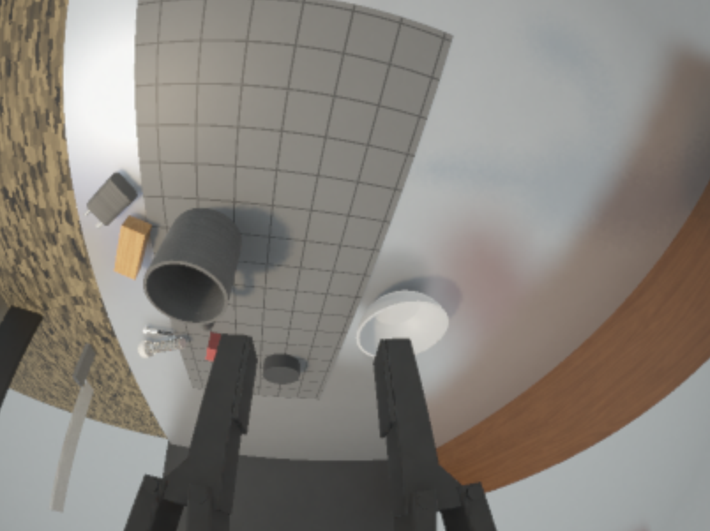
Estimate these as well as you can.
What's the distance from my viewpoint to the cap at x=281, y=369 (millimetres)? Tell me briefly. Looks like 397 millimeters.
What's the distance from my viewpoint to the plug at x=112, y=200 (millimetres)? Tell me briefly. Looks like 208 millimeters.
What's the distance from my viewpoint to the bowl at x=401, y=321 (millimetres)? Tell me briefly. Looks like 383 millimeters.
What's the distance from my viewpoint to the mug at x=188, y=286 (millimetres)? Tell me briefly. Looks like 261 millimeters.
